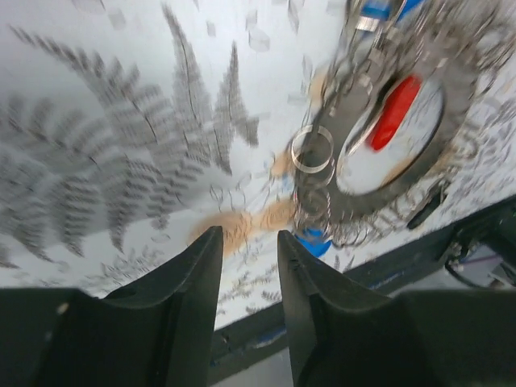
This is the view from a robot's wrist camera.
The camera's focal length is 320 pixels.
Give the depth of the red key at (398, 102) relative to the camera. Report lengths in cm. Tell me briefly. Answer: The camera sees the red key at (398, 102) at a depth of 17.1 centimeters.
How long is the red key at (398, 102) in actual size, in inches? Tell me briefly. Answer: The span of the red key at (398, 102) along its longest direction is 1.8 inches.
